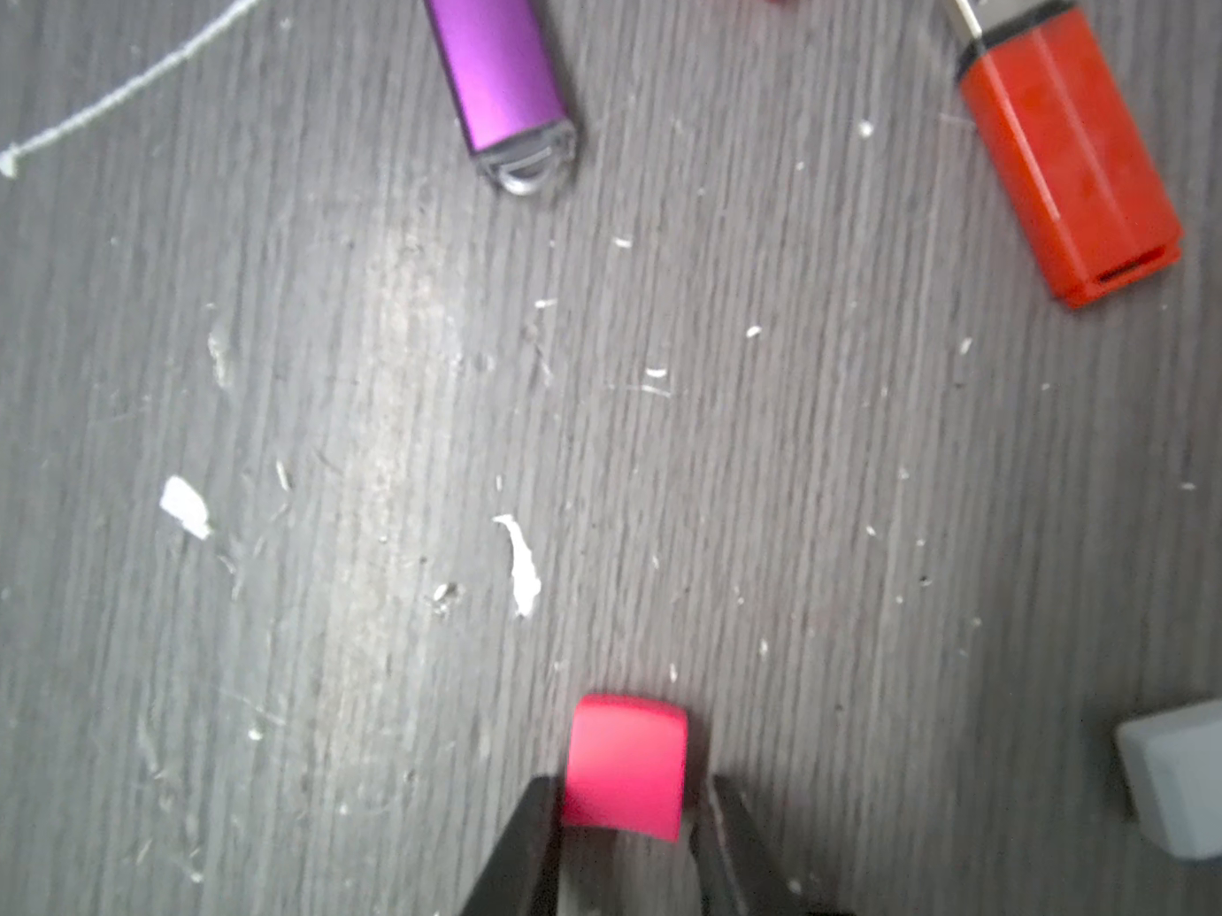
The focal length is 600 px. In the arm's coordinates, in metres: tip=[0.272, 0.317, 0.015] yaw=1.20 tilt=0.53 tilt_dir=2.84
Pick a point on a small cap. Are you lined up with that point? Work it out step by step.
Small cap: pixel (625, 750)
Going straight down, the gripper lands at: (644, 804)
Error right in the image ≈ -0.003 m
Error up in the image ≈ 0.011 m
Image right, in the arm's axes = (cos(yaw), sin(yaw)) = (cos(1.20), sin(1.20)) = (0.362, 0.932)
Image up, in the arm's axes = (-sin(yaw), cos(yaw)) = (-0.932, 0.362)
Move = error right × image right + error up × image up = -0.003 × (0.362, 0.932) + 0.011 × (-0.932, 0.362) = (-0.011, 0.001) m
New position = tip + move = (0.272, 0.317) + (-0.011, 0.001) = (0.261, 0.318) m
Length of the move = √((-0.011)² + 0.001²) = 0.011 m
Lined up (within 0.02 m)? 0.011 < 0.02, so yes
